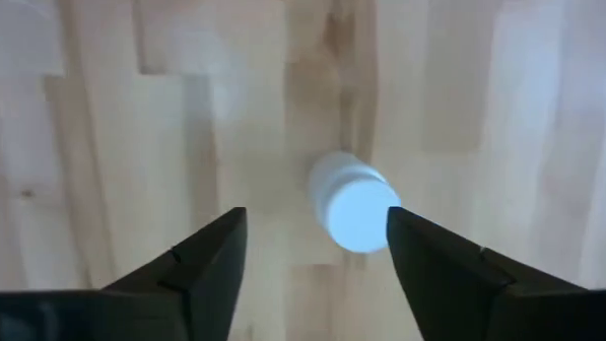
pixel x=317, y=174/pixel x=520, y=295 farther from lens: pixel x=317, y=174
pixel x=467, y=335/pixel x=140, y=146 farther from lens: pixel x=140, y=146
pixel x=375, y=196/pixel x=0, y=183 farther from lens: pixel x=0, y=183
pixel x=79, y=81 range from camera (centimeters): 19.6
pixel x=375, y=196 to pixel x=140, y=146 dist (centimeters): 14.9
